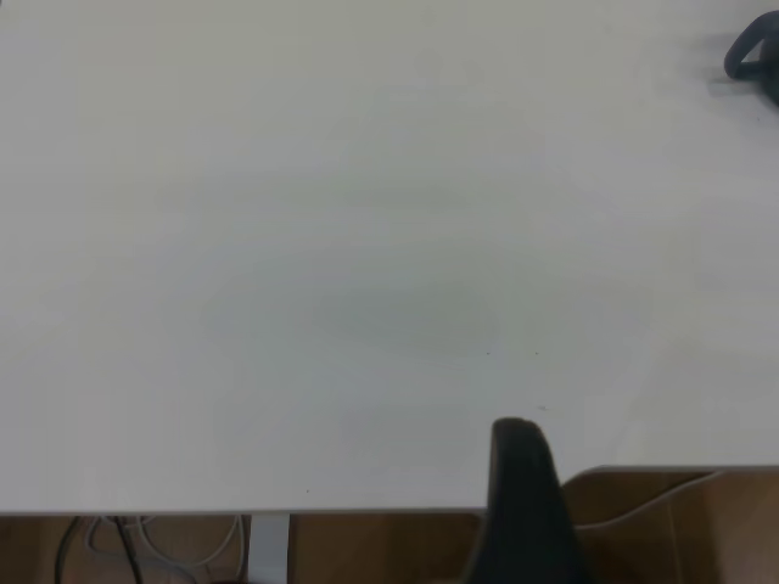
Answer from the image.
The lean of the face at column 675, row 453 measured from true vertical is 90 deg.
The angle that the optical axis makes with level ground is 66 deg.
